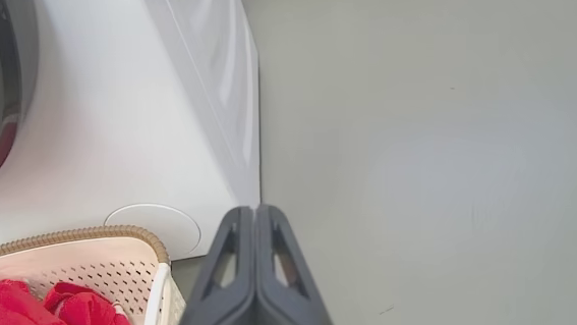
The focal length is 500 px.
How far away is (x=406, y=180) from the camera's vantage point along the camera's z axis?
596 mm

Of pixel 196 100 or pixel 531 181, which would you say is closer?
pixel 196 100

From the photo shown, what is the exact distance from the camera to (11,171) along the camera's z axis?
17.80 inches

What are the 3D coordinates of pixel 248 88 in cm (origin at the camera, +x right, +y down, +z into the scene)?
(-5.3, -10.0, 66.7)

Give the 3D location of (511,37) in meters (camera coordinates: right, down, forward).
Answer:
(0.316, -0.178, 0.730)

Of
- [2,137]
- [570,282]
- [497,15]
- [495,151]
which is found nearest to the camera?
[2,137]

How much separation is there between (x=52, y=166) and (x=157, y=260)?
133 mm

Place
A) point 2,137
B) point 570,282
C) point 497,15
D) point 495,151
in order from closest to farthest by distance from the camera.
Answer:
point 2,137 → point 570,282 → point 495,151 → point 497,15

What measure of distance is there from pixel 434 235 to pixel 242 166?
0.691 feet

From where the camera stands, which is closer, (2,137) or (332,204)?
(2,137)

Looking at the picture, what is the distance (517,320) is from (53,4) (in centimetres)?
45.7

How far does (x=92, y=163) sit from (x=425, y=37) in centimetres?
54.8

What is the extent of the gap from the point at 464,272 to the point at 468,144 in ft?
0.57

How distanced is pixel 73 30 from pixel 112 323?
0.30 meters

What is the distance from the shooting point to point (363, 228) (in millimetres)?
561

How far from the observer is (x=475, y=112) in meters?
0.64

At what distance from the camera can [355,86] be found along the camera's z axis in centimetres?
74.2

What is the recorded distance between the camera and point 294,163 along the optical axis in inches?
25.88

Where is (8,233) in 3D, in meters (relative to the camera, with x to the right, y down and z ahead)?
(-0.305, 0.079, 0.518)

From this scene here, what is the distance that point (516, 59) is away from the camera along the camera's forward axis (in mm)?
693

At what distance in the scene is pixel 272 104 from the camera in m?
0.75

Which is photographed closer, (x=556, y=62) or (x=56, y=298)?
(x=56, y=298)

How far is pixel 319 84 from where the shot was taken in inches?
30.04
